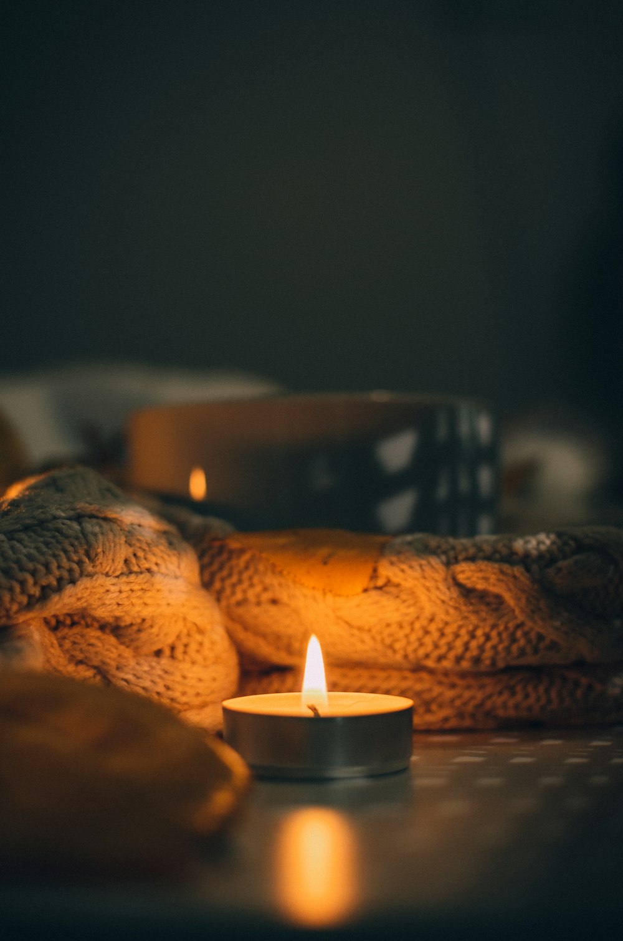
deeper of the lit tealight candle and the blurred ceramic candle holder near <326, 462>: The blurred ceramic candle holder
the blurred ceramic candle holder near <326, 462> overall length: 104 millimeters
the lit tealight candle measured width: 39 millimeters
